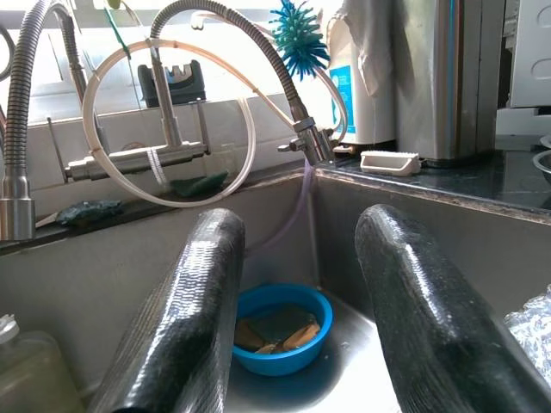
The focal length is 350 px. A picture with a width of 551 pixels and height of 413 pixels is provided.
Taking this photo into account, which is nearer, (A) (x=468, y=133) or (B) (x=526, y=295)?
(B) (x=526, y=295)

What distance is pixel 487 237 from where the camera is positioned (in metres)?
0.329

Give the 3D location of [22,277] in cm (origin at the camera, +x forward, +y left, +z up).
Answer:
(39.9, 29.2, -8.8)

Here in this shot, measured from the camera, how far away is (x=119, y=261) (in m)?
0.449

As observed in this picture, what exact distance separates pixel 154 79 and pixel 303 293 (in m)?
0.374

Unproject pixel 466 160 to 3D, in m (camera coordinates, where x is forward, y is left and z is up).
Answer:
(0.453, -0.247, 0.054)

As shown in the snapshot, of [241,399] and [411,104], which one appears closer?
[241,399]

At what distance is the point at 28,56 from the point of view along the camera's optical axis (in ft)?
0.933

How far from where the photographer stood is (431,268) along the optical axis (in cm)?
6.7

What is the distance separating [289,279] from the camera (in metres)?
0.590

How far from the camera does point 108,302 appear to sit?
450 mm

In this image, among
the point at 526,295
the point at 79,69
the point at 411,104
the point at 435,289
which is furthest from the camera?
the point at 411,104

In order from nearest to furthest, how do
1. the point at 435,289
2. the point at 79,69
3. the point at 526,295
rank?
the point at 435,289 → the point at 526,295 → the point at 79,69

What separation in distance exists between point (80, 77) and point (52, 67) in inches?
3.91

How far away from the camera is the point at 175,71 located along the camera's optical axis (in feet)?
1.682

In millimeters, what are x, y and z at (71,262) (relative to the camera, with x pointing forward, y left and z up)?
(422, 249, -75)

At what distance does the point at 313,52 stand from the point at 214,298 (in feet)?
1.286

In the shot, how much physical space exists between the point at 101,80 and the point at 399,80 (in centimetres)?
39.3

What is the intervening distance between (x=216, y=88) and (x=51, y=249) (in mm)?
320

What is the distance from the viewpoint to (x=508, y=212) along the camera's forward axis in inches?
12.20

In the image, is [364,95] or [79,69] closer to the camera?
[79,69]

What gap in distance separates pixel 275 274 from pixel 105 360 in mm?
268

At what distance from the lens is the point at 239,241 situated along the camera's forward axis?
0.297ft
